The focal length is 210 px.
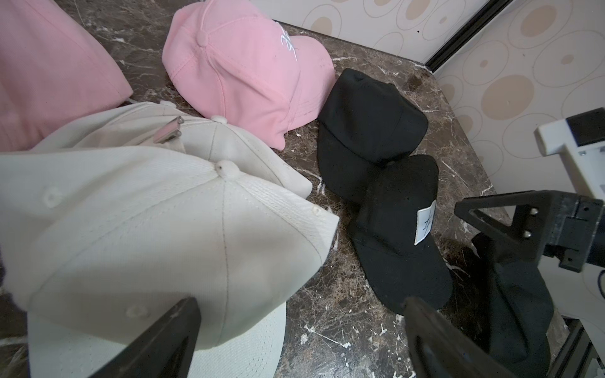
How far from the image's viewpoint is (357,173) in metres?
0.348

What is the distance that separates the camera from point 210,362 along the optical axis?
6.71 inches

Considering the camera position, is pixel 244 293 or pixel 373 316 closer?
pixel 244 293

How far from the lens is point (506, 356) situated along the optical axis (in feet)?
0.888

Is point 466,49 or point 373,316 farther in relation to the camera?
point 466,49

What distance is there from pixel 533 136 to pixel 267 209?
73.8cm

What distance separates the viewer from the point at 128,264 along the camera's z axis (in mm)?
87

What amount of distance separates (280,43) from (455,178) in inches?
18.27

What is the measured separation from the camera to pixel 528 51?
52.4 cm

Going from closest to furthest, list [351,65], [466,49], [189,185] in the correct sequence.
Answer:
[189,185] → [351,65] → [466,49]

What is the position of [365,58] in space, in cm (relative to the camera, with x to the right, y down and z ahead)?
(15.8, -29.1, 50.9)

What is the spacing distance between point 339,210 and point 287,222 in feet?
0.619

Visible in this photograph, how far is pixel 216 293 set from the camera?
0.102 metres

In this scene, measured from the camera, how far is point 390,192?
0.876 feet

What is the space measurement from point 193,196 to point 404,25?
685 millimetres

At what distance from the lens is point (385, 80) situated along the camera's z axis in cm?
51.4

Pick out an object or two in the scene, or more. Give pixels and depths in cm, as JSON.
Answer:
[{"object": "top crown", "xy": [147, 229], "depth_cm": 9.2}]

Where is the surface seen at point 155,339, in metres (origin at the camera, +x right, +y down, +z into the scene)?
(-0.047, 0.047, 0.069)
